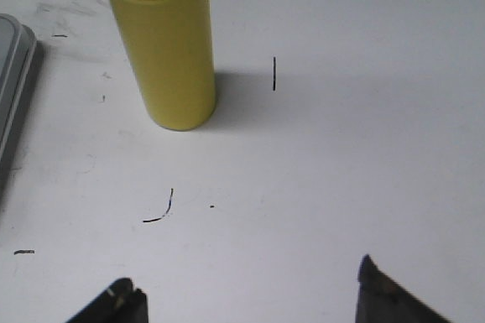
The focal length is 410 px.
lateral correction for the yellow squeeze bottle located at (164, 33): left
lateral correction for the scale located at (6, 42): left
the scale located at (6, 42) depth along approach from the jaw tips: 27.4 cm
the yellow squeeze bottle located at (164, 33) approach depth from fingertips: 18.0 cm
